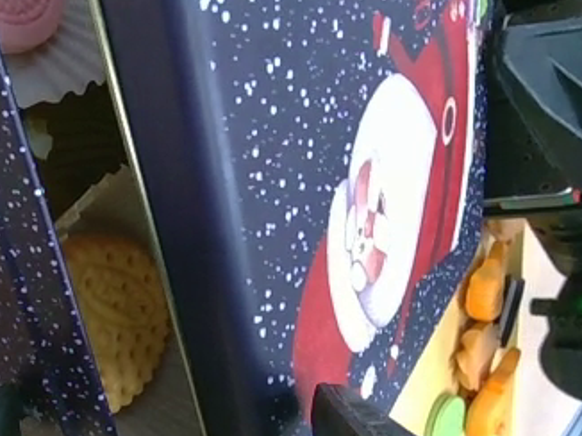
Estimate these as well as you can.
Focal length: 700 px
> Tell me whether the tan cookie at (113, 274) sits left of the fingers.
yes
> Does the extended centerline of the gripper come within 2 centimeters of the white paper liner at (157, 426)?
no
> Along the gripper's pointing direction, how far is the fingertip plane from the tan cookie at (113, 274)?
approx. 3.8 centimeters
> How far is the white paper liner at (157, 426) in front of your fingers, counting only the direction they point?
approx. 1.4 centimeters
